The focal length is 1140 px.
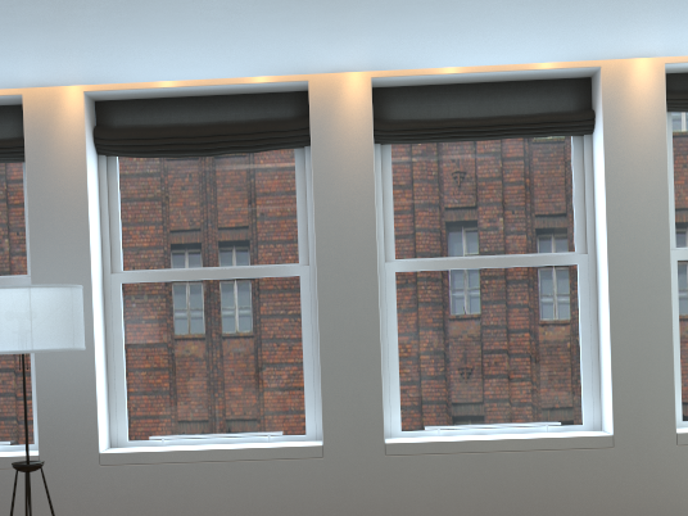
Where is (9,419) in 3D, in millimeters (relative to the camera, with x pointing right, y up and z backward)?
(-2263, -1087, -7575)

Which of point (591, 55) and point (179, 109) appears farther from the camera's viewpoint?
point (179, 109)

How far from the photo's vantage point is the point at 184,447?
24.3 feet

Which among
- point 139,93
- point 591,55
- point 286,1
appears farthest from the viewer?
point 139,93

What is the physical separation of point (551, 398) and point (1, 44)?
13.4ft

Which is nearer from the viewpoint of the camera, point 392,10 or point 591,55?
point 392,10

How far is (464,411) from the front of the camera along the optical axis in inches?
297

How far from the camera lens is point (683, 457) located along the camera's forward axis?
23.6 ft

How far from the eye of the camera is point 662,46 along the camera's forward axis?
6.86 metres

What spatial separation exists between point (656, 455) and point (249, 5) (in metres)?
3.81

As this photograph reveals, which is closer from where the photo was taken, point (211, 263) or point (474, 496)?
point (474, 496)

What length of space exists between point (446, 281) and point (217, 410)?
175cm

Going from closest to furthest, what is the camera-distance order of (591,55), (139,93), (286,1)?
1. (286,1)
2. (591,55)
3. (139,93)

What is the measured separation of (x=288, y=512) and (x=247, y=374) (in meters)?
0.98

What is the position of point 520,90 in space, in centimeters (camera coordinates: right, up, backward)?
(115, 109, -762)

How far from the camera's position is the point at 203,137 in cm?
755

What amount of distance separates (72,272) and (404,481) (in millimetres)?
2522

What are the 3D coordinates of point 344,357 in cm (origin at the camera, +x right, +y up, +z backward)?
(0, -64, -725)

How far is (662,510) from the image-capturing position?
7172mm

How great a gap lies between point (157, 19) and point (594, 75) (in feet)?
10.2

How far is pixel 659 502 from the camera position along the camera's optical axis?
7177 mm

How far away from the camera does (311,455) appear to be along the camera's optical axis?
721 cm

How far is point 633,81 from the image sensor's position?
733 centimetres
